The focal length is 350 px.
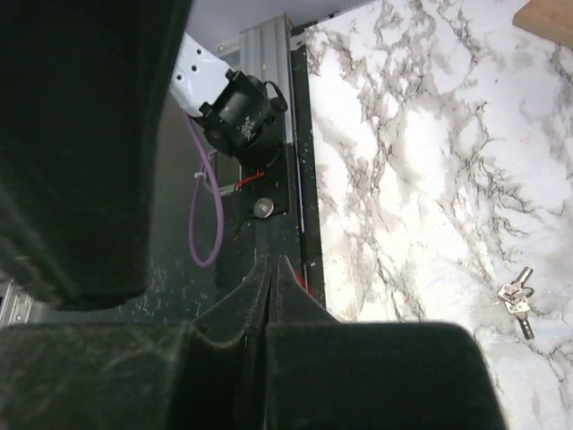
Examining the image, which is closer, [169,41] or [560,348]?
[169,41]

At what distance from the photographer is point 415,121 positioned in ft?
1.48

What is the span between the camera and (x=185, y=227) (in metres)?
0.53

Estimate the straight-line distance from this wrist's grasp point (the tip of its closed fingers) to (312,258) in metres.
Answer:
0.30

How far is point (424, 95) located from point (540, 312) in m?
0.29

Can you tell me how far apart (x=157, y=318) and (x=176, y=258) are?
88 millimetres

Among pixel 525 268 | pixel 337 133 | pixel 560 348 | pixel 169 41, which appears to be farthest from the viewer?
pixel 337 133

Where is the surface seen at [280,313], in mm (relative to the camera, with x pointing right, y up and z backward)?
(-2, -23, -85)

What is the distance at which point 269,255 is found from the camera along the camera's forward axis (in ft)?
1.50

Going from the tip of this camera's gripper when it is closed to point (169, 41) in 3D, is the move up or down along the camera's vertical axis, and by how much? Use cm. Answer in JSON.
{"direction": "up", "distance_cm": 4.8}

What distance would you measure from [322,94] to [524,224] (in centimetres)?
32.0

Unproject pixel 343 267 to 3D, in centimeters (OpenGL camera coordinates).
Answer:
(6.4, -6.0, -41.6)

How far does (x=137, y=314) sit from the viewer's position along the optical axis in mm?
508

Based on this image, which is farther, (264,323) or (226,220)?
(226,220)

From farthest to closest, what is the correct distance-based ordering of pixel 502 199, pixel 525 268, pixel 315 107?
pixel 315 107, pixel 502 199, pixel 525 268

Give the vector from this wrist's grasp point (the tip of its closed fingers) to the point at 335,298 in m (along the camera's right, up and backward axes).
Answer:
(0.060, -0.075, -0.257)

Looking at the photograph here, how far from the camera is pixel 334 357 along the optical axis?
32 millimetres

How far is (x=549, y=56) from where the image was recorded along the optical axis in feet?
1.35

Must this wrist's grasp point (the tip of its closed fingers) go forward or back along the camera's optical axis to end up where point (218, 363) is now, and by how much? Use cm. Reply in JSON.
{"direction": "back", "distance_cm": 10.5}

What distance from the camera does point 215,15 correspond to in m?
0.63

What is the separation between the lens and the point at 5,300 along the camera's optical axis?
640mm

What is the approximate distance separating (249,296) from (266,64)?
58.2 centimetres

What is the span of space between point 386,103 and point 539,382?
1.170 feet

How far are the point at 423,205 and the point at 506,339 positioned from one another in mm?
158

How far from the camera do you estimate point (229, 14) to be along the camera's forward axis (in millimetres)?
627

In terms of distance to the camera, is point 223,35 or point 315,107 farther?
point 223,35

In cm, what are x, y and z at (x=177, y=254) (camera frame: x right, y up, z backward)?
(-16.4, -5.6, -51.9)
